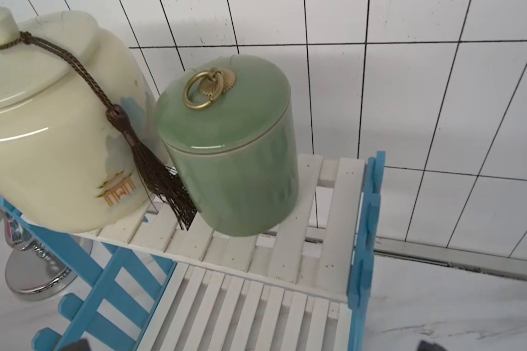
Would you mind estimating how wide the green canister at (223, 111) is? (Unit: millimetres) 70
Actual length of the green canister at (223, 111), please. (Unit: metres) 0.104
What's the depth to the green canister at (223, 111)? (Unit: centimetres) 17.3
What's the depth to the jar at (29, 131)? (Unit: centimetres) 18.7
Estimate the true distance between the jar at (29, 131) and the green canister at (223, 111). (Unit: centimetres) 11.0
